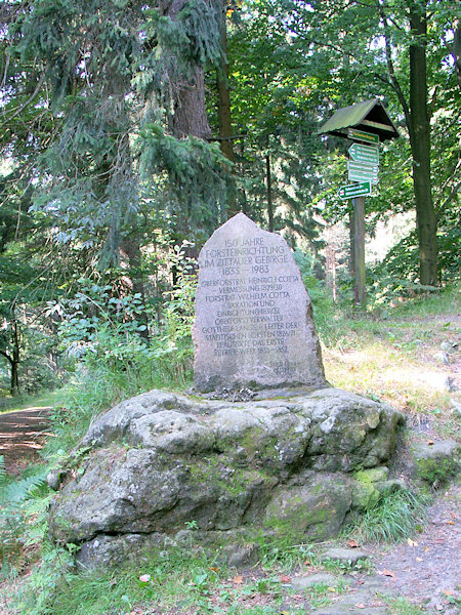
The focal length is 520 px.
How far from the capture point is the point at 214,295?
5148mm

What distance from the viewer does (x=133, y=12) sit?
7.90 meters

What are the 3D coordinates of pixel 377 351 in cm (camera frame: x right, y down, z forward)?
(187, 55, 667)

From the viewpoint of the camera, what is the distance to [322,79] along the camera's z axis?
491 inches

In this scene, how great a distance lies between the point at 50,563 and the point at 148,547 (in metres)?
0.70

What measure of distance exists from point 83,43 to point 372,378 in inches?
247

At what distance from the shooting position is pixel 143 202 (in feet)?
25.7

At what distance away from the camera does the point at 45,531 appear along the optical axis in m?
4.02

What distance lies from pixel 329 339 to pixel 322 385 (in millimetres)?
2182

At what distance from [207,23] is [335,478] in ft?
21.2

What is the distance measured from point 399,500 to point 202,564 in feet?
5.33

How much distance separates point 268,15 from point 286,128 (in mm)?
3611

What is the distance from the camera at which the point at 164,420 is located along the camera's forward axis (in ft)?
13.7

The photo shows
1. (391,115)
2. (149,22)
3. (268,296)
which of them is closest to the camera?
(268,296)

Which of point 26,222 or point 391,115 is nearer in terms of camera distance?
point 26,222

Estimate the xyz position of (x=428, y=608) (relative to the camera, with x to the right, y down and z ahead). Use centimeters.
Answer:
(115, 174, 304)

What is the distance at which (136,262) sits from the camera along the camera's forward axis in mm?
9281

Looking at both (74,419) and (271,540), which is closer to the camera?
(271,540)

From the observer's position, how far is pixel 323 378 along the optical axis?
5.04m

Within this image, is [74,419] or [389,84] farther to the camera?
[389,84]

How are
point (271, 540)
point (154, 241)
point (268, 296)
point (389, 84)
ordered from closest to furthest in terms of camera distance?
point (271, 540) < point (268, 296) < point (154, 241) < point (389, 84)

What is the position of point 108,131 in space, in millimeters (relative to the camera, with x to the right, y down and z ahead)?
(-1806, -2592, 7742)

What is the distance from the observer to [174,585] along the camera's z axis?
3494mm
